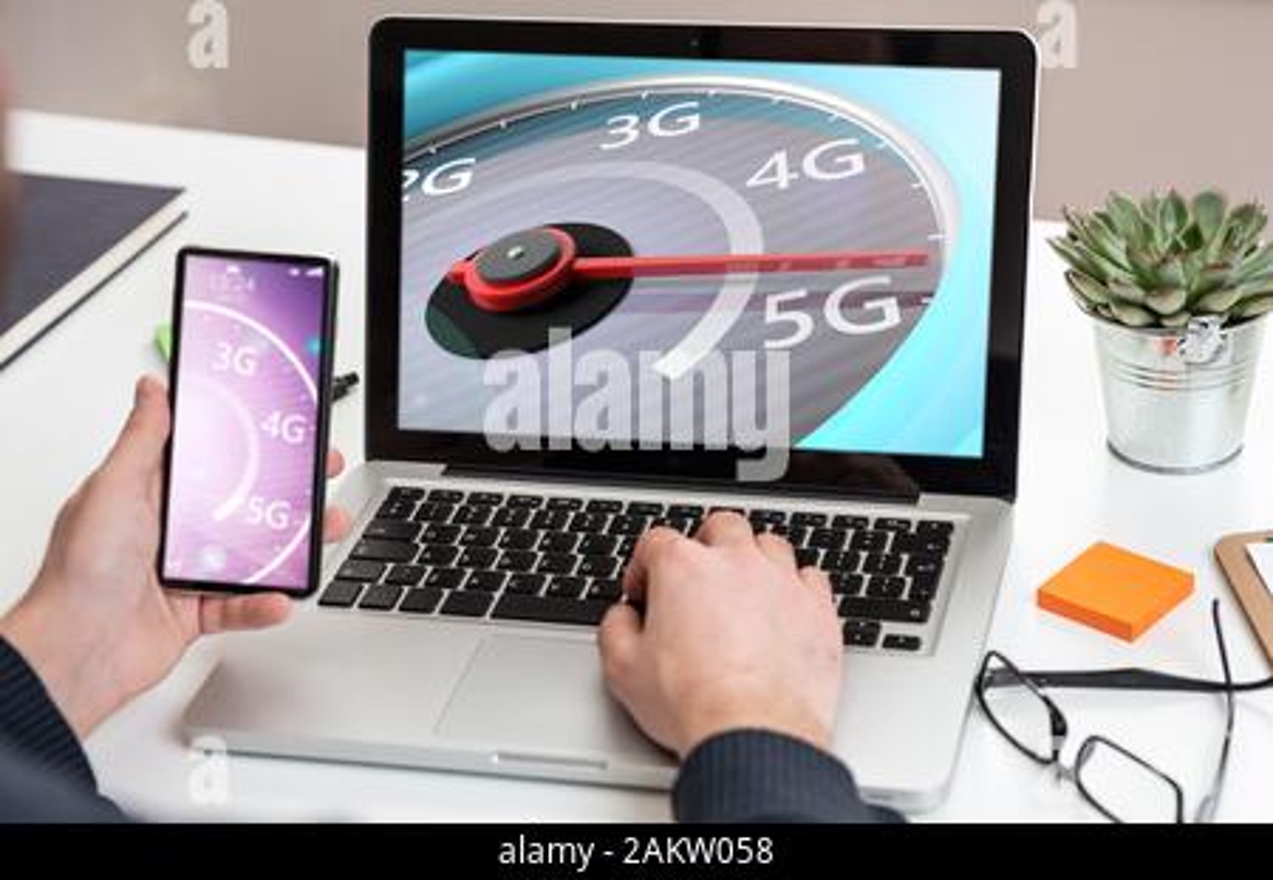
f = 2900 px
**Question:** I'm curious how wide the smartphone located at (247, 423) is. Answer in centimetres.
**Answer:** About 6.5 cm

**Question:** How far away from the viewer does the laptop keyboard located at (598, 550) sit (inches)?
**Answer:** About 52.1 in

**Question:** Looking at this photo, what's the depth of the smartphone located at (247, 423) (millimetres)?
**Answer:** About 1240 mm

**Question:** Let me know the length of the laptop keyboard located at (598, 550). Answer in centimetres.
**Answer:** About 26.7 cm

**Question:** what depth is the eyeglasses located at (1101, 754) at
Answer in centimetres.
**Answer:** About 119.8 cm

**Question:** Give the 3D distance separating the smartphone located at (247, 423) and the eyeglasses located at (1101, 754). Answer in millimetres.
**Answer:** About 386 mm

